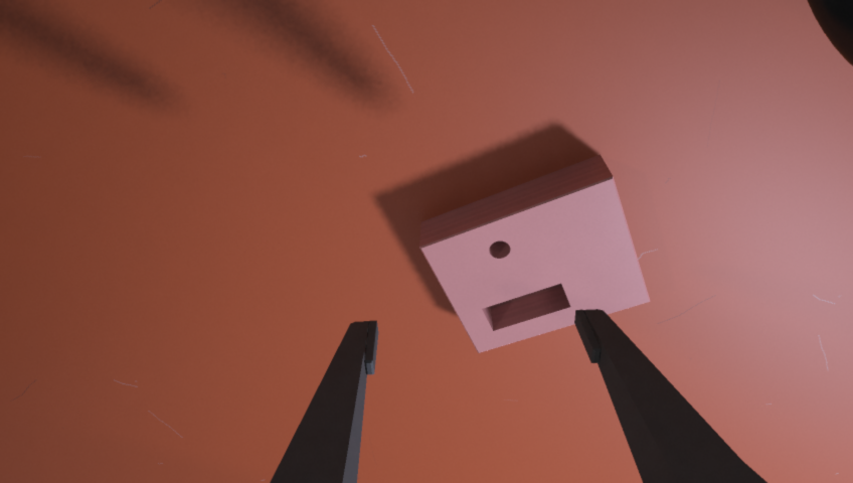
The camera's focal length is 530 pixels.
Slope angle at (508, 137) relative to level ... 0°
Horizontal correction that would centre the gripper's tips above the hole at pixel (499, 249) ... 0.4 inches
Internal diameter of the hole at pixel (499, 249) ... 0.3 inches
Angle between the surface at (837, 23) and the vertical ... 23°
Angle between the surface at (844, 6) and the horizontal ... 46°
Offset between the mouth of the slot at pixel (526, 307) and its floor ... 0.5 inches
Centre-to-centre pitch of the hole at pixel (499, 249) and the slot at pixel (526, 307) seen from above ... 1.0 inches
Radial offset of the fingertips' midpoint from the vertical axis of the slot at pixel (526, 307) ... 1.4 inches
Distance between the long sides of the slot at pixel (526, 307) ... 0.4 inches
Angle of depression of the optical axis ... 57°
